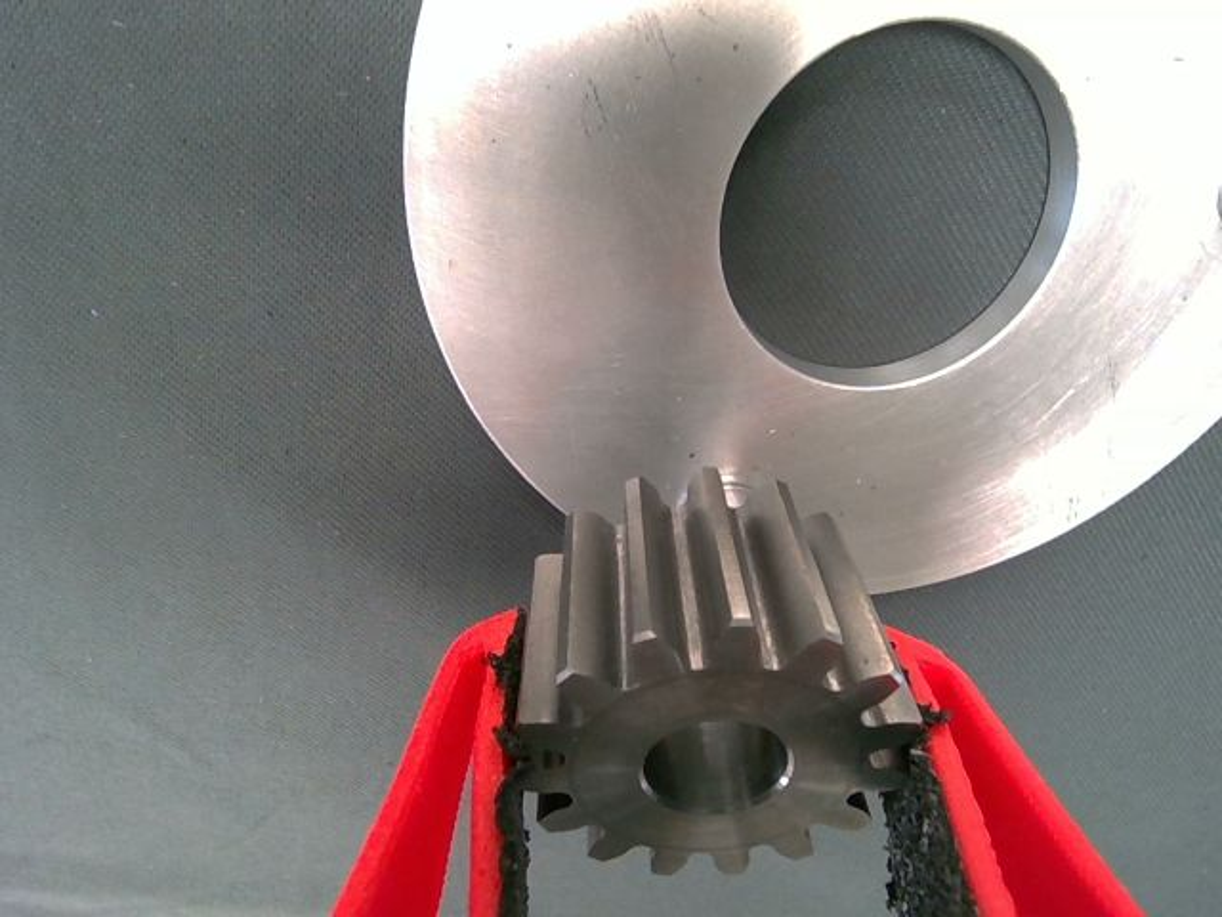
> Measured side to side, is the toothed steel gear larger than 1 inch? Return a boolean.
true
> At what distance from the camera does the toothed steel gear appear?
around 2.9 inches
